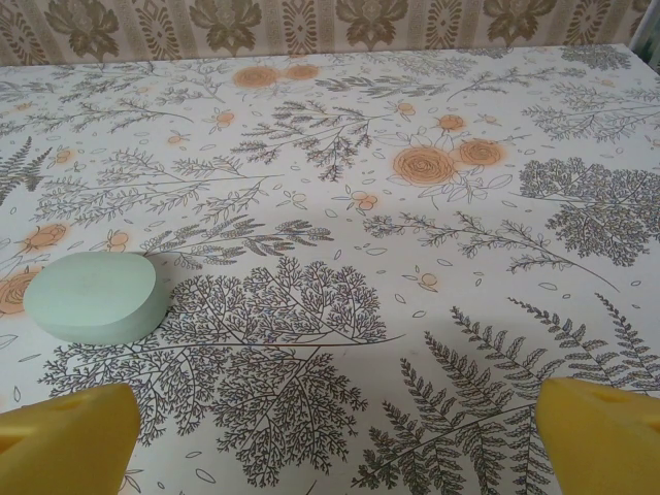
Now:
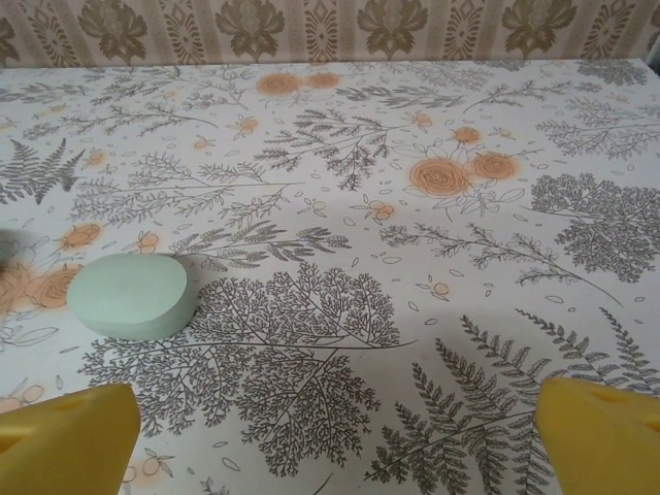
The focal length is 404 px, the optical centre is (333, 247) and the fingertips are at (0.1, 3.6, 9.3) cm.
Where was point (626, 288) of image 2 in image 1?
[621, 272]
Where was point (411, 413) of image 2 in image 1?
[401, 412]
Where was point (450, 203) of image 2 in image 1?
[436, 191]
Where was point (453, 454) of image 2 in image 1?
[446, 454]
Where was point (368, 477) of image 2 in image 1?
[355, 484]
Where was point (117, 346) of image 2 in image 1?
[82, 352]
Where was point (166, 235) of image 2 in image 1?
[137, 233]
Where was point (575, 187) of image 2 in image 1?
[564, 171]
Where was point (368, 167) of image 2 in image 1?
[350, 157]
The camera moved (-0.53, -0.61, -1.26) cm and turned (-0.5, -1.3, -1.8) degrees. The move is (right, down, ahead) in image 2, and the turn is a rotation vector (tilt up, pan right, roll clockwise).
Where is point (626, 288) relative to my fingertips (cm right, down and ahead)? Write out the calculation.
Same point in image 1: (621, 272)
Lens distortion: small
Corrected for the turn = (621, 272) rotated by (0.5, 1.3, 1.8) degrees = (634, 278)
Shift in y = 278 - 288 = -10 px
Pixels from centre = 278 - 247 = 31 px
Depth = (focal length * move down - pixels from centre * move ahead) / shift = (404 * (-0.61) - 31 * (-1.26)) / (-10) = (-246.44 - (-39.06)) / (-10) = -207.38 / (-10) = 20.7 cm
Right of the camera: about 15.3 cm
Down from the camera: about 2.1 cm
From the fingertips = (right, down, depth) - fingertips = (15.3, 2.1, 20.7) - (0.1, 3.6, 9.3) = (15.2, -1.5, 11.4) cm
Would closing now pinch that exact spot? no
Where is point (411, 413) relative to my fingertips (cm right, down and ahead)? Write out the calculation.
Same point in image 1: (401, 412)
Lens distortion: small
Corrected for the turn = (401, 412) rotated by (0.5, 1.3, 1.8) degrees = (405, 411)
Shift in x = 405 - 411 = -6 px, too small to triangulate
Depth by eye: about 17.6 cm
Right of the camera = (x - centre x) * depth / focal length = (411 - 333) * 17.6 / 404 = 3.4 cm
Down from the camera = (y - centre y) * depth / focal length = (413 - 247) * 17.6 / 404 = 7.2 cm
From the fingertips = (right, down, depth) - fingertips = (3.4, 7.2, 17.6) - (0.1, 3.6, 9.3) = (3.3, 3.6, 8.3) cm
Would closing now pinch that exact spot? no
